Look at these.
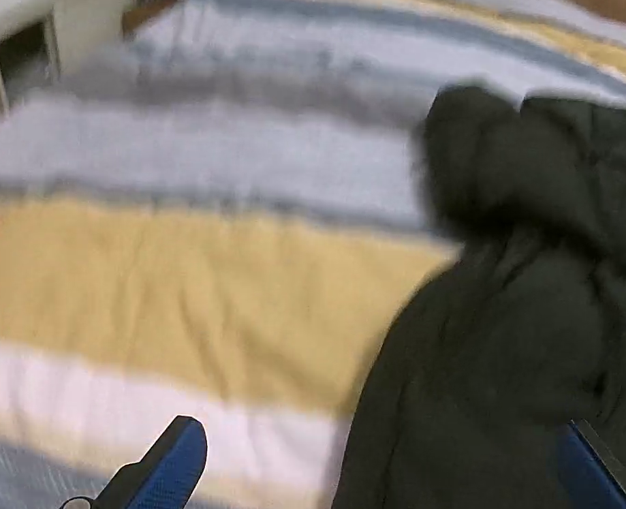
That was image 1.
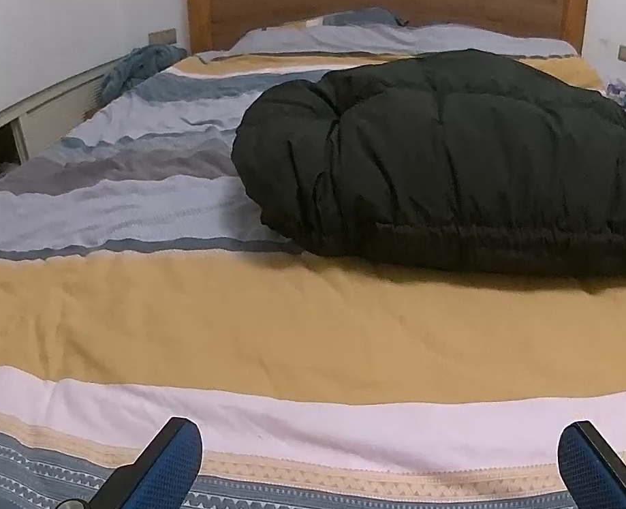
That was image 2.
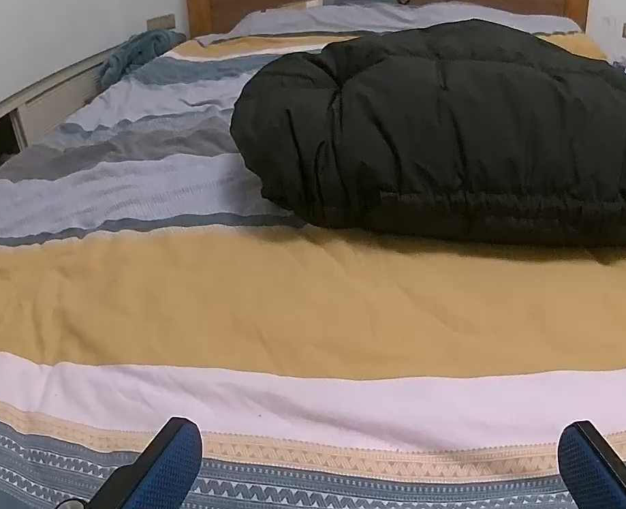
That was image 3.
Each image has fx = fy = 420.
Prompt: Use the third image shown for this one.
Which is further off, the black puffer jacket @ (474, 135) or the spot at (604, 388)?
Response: black puffer jacket @ (474, 135)

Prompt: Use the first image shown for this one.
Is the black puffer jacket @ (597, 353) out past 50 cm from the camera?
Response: No

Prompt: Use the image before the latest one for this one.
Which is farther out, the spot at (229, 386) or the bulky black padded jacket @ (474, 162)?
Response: bulky black padded jacket @ (474, 162)

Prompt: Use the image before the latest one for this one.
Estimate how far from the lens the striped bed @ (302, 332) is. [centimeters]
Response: 32.4

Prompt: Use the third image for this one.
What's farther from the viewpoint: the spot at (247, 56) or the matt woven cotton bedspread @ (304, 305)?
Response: spot at (247, 56)

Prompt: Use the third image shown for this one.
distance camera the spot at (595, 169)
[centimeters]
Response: 29.1

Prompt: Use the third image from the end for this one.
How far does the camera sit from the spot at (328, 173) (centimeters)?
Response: 42.9

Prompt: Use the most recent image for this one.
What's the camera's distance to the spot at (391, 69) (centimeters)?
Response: 35.5

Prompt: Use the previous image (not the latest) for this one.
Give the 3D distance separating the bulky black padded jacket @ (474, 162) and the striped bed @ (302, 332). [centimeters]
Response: 20.1

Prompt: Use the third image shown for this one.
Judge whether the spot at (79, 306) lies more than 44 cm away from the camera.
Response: No

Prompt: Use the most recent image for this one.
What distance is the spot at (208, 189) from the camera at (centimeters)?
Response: 48.1

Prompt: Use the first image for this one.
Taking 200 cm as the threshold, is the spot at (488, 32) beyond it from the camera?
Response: No

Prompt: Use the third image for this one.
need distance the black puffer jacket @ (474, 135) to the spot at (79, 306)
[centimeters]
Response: 37.3

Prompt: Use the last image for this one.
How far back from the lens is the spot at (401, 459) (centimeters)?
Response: 20.3

